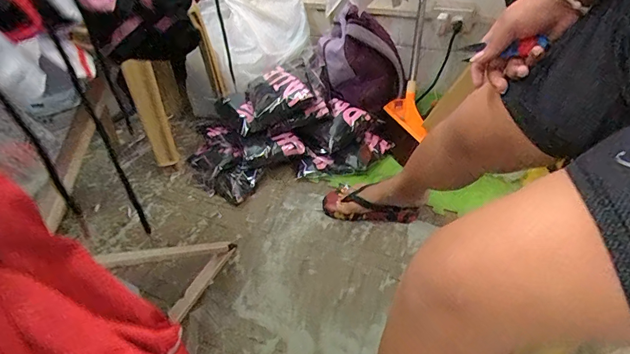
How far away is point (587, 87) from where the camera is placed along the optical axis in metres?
0.446

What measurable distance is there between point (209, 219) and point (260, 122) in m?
0.303

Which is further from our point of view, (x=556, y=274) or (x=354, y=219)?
(x=354, y=219)

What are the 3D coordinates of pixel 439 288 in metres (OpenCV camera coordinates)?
(0.104, 0.093, 0.336)

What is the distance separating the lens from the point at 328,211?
1.049 metres

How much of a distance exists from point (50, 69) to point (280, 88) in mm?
795

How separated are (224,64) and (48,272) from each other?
3.683 ft

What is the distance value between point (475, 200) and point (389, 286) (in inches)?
13.53

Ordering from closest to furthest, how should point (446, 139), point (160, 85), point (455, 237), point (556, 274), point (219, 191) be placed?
1. point (556, 274)
2. point (455, 237)
3. point (446, 139)
4. point (219, 191)
5. point (160, 85)

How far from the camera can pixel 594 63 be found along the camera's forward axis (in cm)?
43.8

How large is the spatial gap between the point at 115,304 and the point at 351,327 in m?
0.645

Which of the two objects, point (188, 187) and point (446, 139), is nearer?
point (446, 139)

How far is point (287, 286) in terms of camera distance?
0.898 m

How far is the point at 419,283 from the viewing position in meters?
0.356

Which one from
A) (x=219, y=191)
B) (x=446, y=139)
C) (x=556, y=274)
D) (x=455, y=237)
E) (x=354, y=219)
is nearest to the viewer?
(x=556, y=274)

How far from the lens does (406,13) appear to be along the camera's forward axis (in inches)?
53.78

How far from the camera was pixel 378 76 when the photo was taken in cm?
124.3

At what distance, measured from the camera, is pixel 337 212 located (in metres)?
1.035

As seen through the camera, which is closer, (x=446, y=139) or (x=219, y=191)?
(x=446, y=139)

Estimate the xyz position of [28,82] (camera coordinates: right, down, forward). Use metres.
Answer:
(-0.165, -0.054, 0.231)

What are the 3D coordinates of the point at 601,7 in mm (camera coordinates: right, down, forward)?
(316, -188, 444)

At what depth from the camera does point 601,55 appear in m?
0.432

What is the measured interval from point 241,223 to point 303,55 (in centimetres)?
65.7
